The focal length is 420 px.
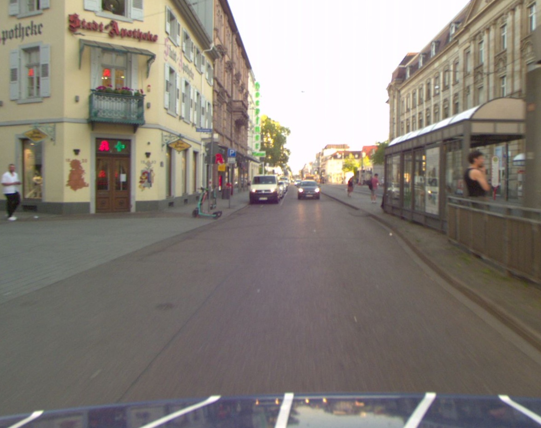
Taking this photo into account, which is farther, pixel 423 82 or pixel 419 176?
pixel 423 82

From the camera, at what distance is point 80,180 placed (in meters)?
16.8

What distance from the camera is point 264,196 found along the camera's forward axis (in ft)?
87.4

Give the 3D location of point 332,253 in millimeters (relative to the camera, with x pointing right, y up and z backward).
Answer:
(1401, -851, -9320)

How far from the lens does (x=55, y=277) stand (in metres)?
7.50

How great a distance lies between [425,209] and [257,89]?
49576 millimetres

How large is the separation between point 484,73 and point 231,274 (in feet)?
127

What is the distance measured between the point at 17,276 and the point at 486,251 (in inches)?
306

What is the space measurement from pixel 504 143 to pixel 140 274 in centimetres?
883

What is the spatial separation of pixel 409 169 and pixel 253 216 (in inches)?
314

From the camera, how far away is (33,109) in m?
16.9

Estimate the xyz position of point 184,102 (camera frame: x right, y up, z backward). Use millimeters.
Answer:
(-4451, 5869, -21737)

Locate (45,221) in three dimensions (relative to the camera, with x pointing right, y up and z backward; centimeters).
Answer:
(-802, -20, -1551)

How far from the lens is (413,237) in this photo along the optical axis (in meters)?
10.5

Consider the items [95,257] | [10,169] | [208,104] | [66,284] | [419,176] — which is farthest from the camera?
[208,104]

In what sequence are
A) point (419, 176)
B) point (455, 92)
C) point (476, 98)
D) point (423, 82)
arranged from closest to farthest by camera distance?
1. point (419, 176)
2. point (476, 98)
3. point (455, 92)
4. point (423, 82)

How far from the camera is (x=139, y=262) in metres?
8.71

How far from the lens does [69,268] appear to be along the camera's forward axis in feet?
26.8

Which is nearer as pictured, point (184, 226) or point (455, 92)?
point (184, 226)

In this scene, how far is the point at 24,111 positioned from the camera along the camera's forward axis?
1716 centimetres

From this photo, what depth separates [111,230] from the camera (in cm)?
1333

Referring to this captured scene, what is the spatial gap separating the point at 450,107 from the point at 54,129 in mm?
43934

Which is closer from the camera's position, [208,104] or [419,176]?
[419,176]
